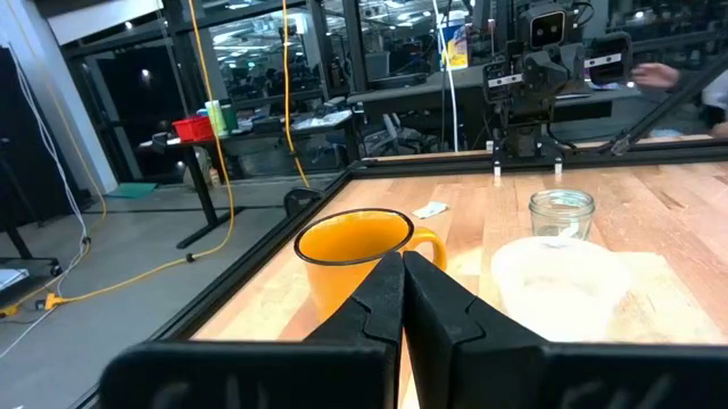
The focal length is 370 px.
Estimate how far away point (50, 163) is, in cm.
364.5
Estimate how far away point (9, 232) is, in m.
2.919
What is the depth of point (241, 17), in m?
3.411
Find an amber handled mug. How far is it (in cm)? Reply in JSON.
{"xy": [347, 240], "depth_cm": 38.8}
